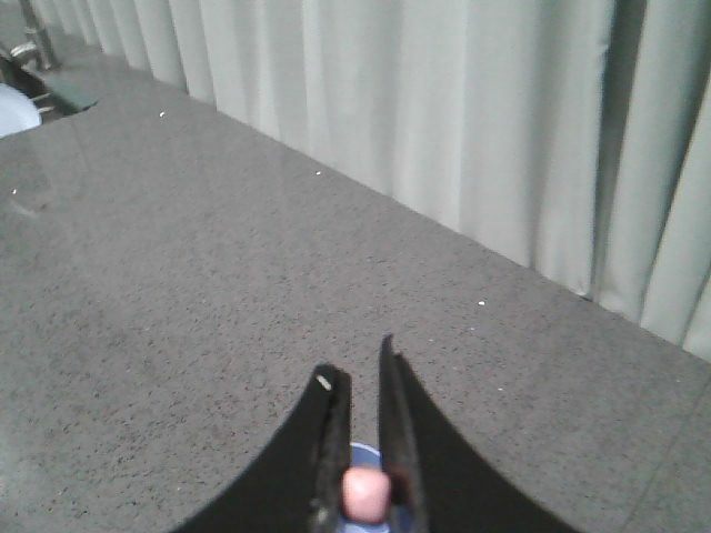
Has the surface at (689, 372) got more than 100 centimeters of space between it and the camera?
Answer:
No.
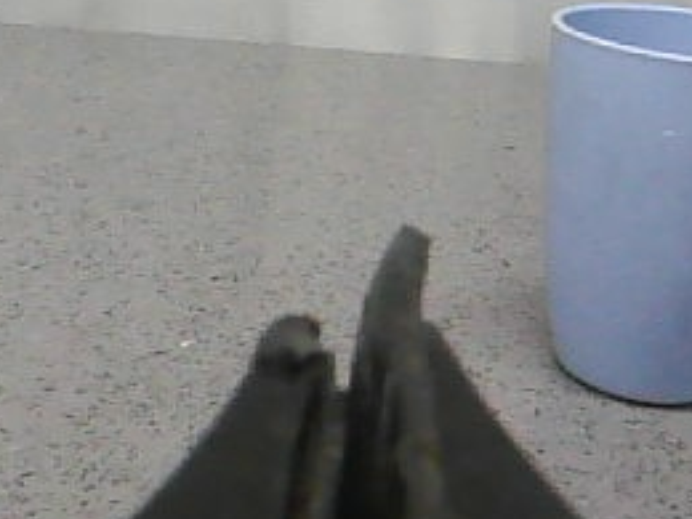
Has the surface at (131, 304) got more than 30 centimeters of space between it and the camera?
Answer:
Yes.
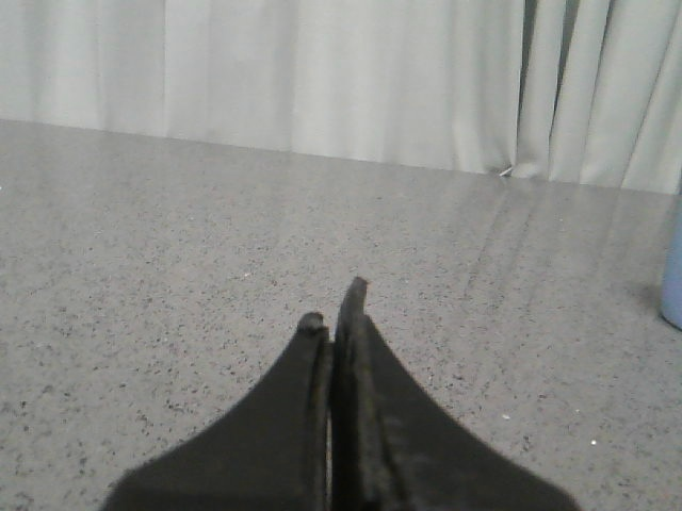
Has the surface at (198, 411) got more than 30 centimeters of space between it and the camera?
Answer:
No.
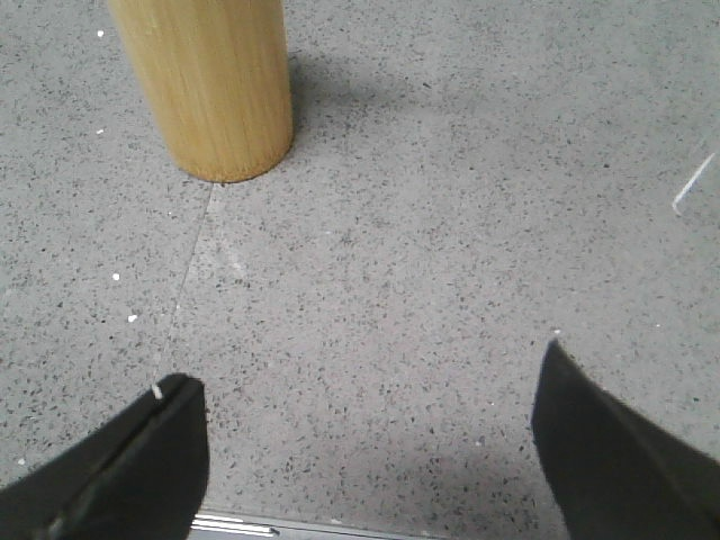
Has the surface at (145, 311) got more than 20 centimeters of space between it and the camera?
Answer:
Yes.
